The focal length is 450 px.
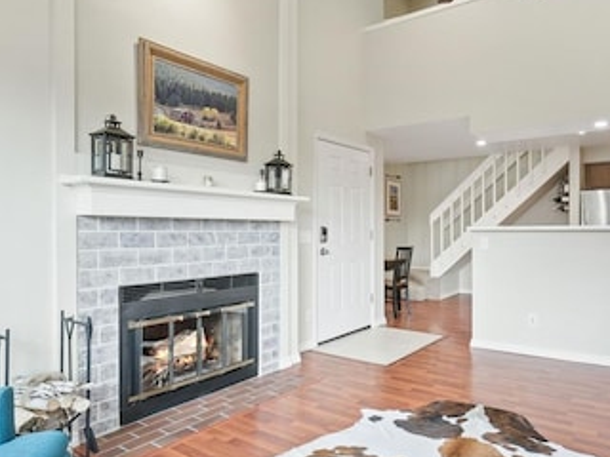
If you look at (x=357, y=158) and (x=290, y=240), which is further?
(x=357, y=158)

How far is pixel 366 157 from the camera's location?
5386 millimetres

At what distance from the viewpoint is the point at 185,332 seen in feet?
11.6

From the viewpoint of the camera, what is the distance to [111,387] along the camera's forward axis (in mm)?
3050

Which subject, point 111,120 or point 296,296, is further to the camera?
point 296,296

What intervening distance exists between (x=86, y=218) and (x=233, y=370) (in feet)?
5.09

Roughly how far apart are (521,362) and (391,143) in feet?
10.9

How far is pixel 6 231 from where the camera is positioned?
2855 millimetres

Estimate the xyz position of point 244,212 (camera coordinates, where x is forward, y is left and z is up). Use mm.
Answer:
(3766, 416, 114)

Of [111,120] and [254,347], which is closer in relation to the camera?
[111,120]

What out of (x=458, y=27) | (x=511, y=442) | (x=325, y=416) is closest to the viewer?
(x=511, y=442)

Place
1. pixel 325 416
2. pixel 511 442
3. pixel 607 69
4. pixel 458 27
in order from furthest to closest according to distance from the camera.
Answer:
pixel 458 27
pixel 607 69
pixel 325 416
pixel 511 442

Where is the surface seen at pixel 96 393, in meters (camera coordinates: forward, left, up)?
(3.00, 1.21, -1.02)

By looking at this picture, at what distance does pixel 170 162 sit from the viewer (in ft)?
11.8

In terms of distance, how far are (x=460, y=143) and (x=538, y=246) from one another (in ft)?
7.44

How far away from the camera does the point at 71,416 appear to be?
239cm

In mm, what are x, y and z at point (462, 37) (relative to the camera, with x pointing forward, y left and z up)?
(4495, -1651, 1954)

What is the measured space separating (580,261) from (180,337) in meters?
3.45

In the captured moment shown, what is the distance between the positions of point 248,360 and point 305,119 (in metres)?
2.42

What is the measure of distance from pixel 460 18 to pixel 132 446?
462 cm

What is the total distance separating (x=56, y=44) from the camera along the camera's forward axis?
10.1 ft

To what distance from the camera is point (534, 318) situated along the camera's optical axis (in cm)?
398

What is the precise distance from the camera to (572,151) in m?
5.67
